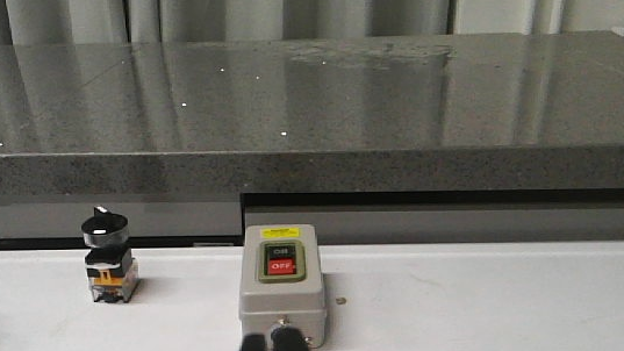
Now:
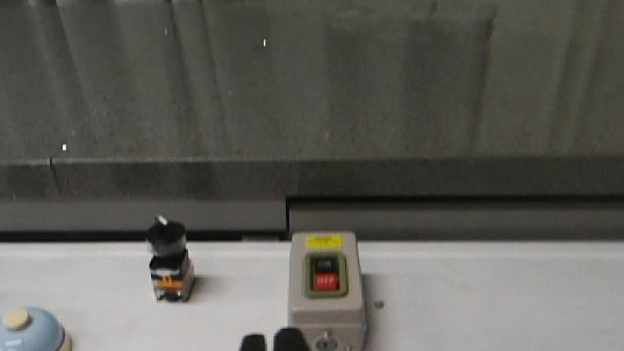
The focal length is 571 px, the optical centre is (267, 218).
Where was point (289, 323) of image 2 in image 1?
[241, 312]
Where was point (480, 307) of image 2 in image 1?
[450, 302]
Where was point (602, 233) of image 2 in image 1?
[571, 234]
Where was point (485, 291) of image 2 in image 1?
[454, 287]
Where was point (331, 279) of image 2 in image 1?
[287, 265]
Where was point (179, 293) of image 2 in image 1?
[119, 293]
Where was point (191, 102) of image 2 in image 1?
[143, 111]
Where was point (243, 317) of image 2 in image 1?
[192, 316]
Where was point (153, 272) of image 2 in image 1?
[90, 266]
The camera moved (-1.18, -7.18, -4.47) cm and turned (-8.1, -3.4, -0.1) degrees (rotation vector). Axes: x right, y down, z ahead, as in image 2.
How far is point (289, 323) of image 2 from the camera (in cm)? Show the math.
Match in image 1: (241, 312)
Lens distortion: small
Corrected for the turn = (241, 312) rotated by (8.1, 3.4, 0.1) degrees = (275, 230)
Parallax in y = 230 - 323 = -93 px
Pixels from centre = 230 - 218 = 12 px
Depth = (focal length · move down - pixels from centre · move ahead) / parallax = (571 · (-7.18) - 12 · (-4.47)) / (-93) = (-4099.78 - (-53.64)) / (-93) = -4046.14 / (-93) = 43.5 cm
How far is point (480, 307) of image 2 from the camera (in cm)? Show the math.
Match in image 1: (450, 302)
Lens distortion: small
Corrected for the turn = (450, 302) rotated by (8.1, 3.4, 0.1) degrees = (486, 222)
Parallax in y = 222 - 307 = -85 px
Pixels from centre = 222 - 218 = 4 px
Depth = (focal length · move down - pixels from centre · move ahead) / parallax = (571 · (-7.18) - 4 · (-4.47)) / (-85) = (-4099.78 - (-17.88)) / (-85) = -4081.9 / (-85) = 48.0 cm
